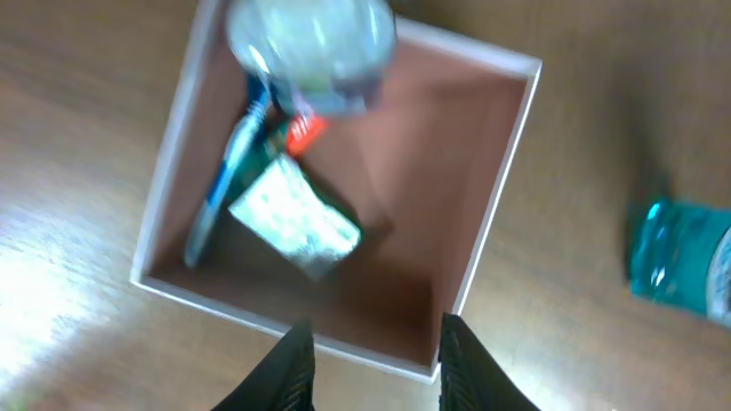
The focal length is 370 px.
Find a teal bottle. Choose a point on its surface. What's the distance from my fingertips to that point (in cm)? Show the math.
Where the fingertips would meet: pixel (361, 340), depth ≈ 9.5 cm
Teal bottle: pixel (681, 233), depth ≈ 25.2 cm
Ahead = object depth − fingertip depth = 25.2 − 9.5 = 15.7 cm
Right of the fingertips ≈ 22.0 cm
Down from the fingertips ≈ -1.5 cm
Distance = √(ahead² + right² + down²) = √(15.7² + 22.0² + (-1.5)²) = 27.1 cm
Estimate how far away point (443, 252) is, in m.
0.296
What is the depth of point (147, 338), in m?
0.322
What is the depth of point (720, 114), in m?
0.286
